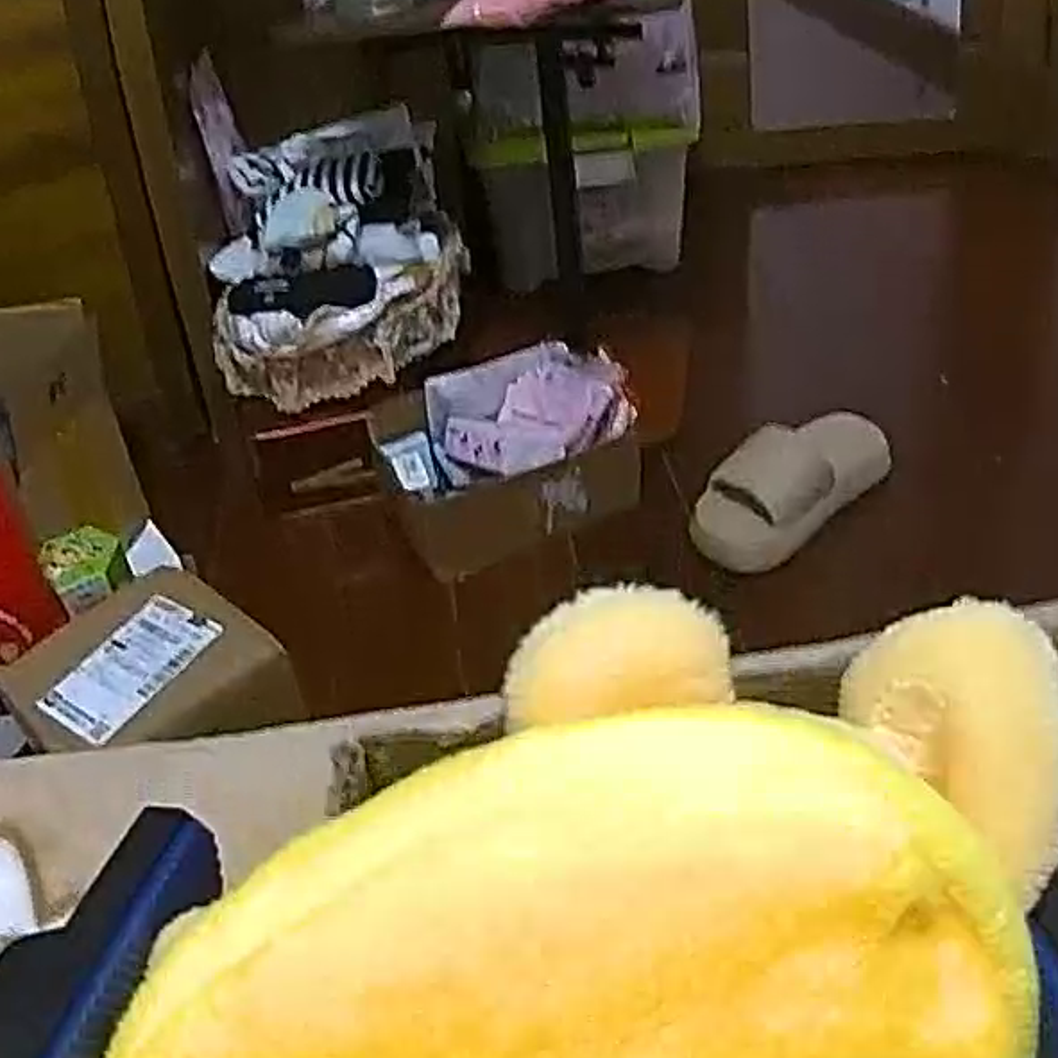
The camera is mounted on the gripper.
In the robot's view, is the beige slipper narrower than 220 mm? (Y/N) Y
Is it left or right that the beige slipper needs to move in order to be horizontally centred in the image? left
